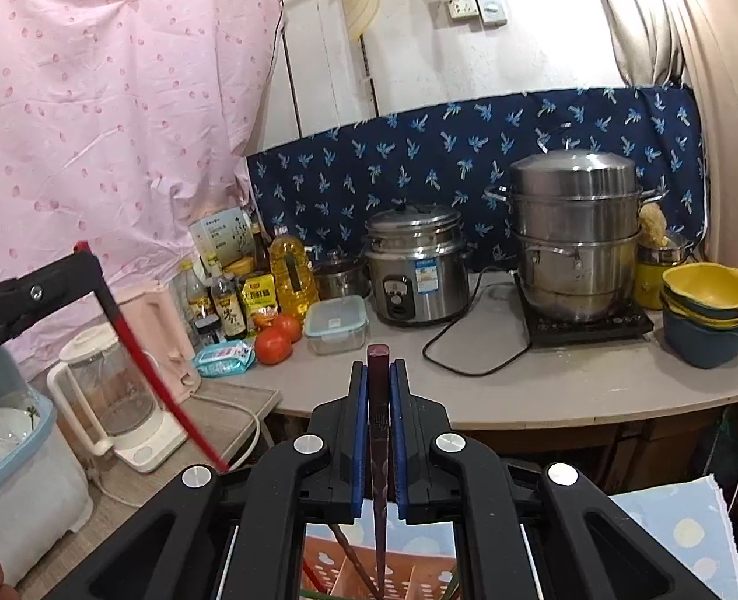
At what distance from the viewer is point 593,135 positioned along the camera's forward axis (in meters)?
0.763

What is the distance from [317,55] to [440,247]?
2.661 ft

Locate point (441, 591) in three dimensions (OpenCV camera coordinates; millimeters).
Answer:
(66, 278, 255)

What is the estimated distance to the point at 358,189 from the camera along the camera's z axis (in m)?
1.066

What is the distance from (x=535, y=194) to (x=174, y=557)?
684 mm

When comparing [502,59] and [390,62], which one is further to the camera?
[390,62]

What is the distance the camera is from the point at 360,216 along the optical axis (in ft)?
3.636

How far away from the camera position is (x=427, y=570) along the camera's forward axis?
245mm

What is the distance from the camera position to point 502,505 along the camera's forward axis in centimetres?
5.8

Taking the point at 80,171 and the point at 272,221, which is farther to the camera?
the point at 272,221

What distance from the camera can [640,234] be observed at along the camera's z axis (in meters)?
0.640

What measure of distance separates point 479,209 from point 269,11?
3.221ft

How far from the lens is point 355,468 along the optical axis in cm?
7.6

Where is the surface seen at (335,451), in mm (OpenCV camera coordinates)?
(-8, 37, 82)

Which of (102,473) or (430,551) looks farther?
(102,473)

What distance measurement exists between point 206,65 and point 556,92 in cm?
99.0

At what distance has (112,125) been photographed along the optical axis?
0.644 meters

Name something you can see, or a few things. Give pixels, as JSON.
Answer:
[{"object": "dark brown chopstick", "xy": [379, 505]}, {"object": "red chopstick", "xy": [156, 377]}, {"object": "blue dotted tablecloth", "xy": [681, 534]}]
